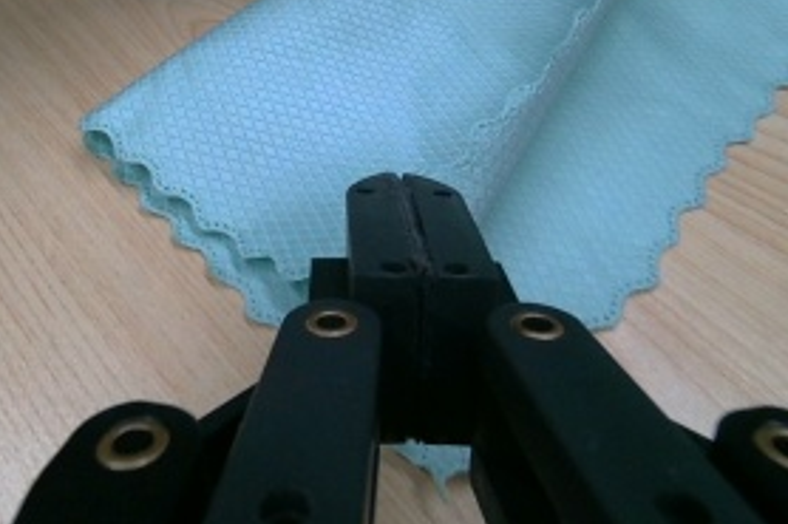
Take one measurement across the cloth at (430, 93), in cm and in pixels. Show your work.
Physical size ≈ 17.2 cm
Opposite edges: (129, 88), (772, 99)
Apparent size = √((772 - 129)² + (99 - 88)²) = 643 px
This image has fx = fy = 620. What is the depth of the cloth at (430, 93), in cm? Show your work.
Depth = focal length × physical size / apparent size = 620 × 17.2 / 643 = 16.6 cm
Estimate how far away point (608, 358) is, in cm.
6.6
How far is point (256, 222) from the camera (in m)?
0.135
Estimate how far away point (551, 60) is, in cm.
17.2
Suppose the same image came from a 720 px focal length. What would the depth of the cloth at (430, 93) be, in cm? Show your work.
Depth = focal length × physical size / apparent size = 720 × 17.2 / 643 = 19.3 cm
